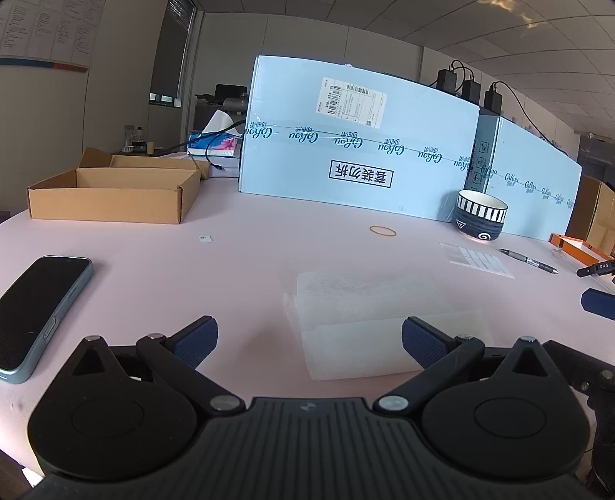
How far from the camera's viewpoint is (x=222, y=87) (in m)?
3.492

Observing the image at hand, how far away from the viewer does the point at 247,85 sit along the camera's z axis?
11.892ft

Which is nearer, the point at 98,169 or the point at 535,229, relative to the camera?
the point at 98,169

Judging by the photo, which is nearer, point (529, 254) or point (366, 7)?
point (529, 254)

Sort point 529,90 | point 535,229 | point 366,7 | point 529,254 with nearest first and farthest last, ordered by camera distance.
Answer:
point 529,254 < point 535,229 < point 366,7 < point 529,90

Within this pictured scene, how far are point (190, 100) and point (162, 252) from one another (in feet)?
13.856

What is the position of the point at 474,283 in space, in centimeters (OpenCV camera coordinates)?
(21.3, 4.2, 32.6)

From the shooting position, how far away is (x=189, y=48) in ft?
10.210

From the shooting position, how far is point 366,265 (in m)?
0.330

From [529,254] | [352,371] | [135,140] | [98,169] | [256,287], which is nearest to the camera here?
[352,371]

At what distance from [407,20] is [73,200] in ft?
13.477

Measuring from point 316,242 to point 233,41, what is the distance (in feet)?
14.271

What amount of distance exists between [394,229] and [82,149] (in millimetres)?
2180

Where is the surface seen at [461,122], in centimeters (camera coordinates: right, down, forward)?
(33.0, -27.4, 51.1)

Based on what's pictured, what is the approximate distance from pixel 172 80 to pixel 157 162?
3.457m

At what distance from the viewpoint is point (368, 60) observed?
141.71 inches

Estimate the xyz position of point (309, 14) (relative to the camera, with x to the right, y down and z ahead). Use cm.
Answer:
(1.6, -336.9, 310.0)

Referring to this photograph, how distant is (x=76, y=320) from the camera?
16.0cm

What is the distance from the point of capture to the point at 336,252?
0.352 metres

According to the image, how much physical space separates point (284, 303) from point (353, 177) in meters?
0.390

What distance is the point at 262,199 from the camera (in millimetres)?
534

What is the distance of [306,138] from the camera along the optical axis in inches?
20.66
